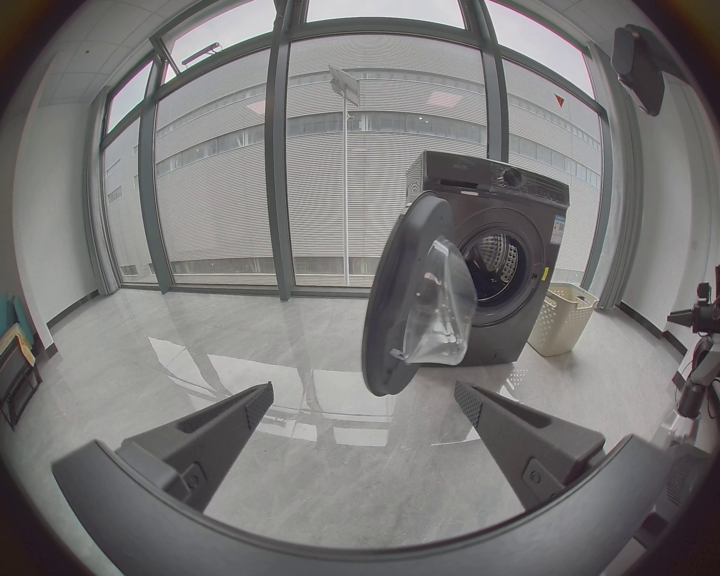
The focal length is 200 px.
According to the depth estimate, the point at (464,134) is 980mm from the camera.
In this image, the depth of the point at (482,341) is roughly 721mm.
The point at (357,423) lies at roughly 581mm from the camera.
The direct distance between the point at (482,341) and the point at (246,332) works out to 1233mm.
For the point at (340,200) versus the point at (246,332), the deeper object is the point at (340,200).
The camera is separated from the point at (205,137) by 1016mm.
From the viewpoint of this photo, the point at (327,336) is 1033mm away.
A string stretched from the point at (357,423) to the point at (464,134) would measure 1693mm.
